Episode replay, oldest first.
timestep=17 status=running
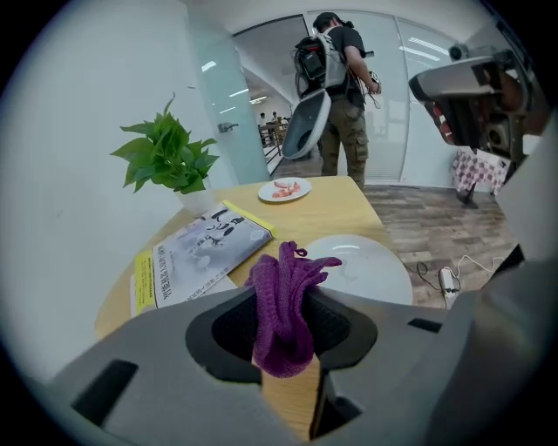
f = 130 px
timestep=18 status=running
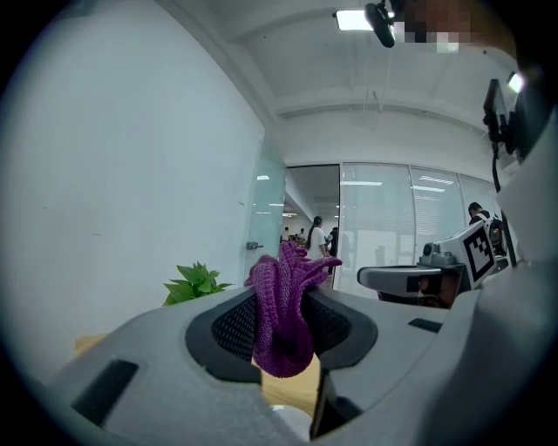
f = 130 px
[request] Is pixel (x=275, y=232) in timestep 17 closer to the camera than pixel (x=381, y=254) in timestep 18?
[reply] Yes.
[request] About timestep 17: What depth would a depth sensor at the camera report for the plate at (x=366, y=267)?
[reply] 15.2 cm.
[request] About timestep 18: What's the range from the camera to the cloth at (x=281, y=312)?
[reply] 8.4 cm.
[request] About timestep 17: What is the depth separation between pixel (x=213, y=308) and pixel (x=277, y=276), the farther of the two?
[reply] 3.8 cm.
